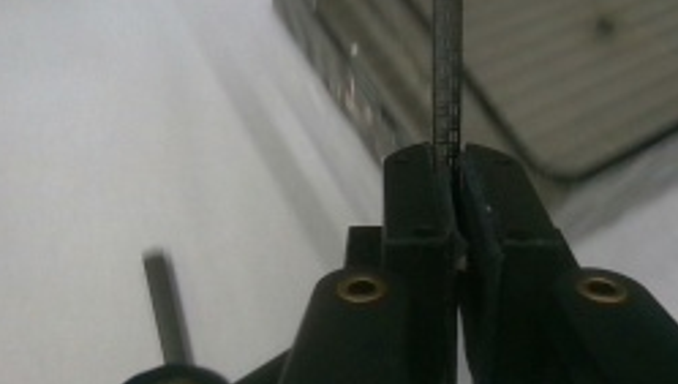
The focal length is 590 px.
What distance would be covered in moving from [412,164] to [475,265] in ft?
0.067

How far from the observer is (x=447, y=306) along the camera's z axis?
7.9 cm

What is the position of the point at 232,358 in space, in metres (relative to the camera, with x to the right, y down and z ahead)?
(-0.030, 0.048, 0.176)

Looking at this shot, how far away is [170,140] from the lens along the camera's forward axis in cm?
21.1

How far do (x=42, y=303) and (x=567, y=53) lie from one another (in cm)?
21.4

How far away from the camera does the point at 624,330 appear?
61 millimetres

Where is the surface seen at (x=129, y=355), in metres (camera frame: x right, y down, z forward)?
(-0.059, 0.046, 0.175)

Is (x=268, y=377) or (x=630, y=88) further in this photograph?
(x=630, y=88)

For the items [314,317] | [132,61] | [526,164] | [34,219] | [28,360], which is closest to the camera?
[314,317]

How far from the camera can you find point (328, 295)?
0.070m

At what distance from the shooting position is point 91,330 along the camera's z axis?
178 mm

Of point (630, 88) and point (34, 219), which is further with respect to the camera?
point (630, 88)

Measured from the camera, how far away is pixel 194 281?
18.6 cm

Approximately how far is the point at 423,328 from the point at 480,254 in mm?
12

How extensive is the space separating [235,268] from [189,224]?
2.2cm

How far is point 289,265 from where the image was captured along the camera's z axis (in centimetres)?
19.1

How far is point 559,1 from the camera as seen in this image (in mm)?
258

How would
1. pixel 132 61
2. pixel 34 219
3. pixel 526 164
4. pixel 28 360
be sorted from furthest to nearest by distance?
pixel 132 61
pixel 34 219
pixel 28 360
pixel 526 164

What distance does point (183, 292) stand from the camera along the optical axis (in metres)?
0.185

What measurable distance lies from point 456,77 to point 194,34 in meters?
0.166

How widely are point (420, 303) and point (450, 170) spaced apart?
0.088 ft

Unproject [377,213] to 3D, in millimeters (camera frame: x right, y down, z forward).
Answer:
(13, 7, 201)

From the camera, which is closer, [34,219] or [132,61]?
[34,219]
